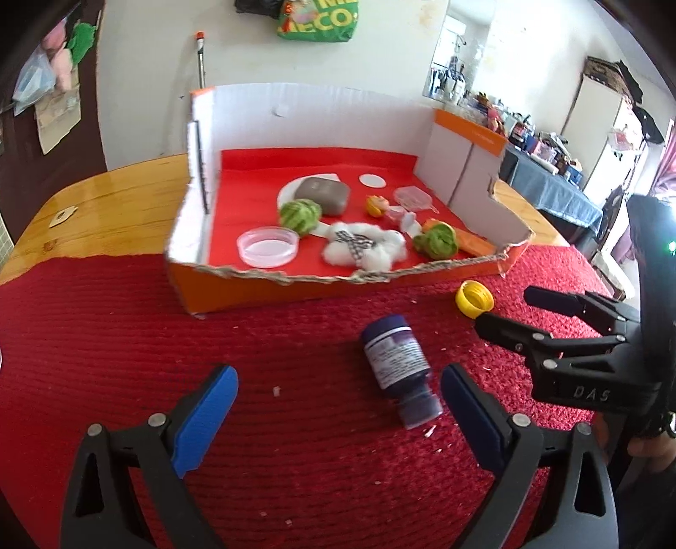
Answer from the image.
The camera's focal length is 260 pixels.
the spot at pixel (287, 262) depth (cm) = 17.5
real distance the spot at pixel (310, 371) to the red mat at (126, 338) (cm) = 12.2
